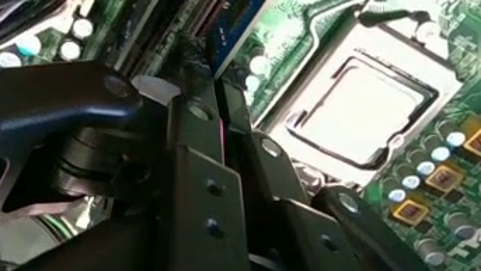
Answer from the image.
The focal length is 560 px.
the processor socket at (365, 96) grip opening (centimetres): 5.4
